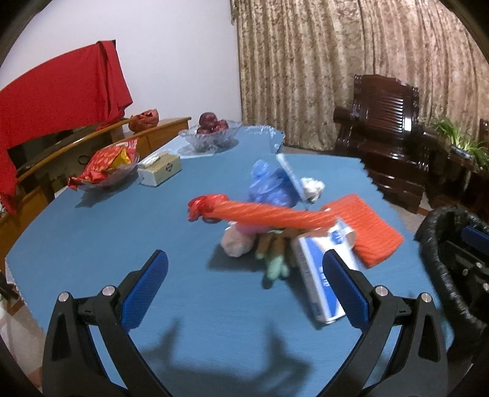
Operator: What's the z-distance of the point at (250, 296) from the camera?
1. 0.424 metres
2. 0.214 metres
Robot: 2
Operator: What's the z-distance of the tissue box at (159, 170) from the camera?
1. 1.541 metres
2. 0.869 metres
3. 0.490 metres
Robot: 3
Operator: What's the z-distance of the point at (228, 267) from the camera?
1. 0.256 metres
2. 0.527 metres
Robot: 1
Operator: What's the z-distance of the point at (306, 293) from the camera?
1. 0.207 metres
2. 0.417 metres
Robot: 1
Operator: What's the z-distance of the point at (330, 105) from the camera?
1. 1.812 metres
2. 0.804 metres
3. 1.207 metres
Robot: 1
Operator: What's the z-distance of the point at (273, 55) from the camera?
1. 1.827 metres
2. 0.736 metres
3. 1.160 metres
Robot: 1
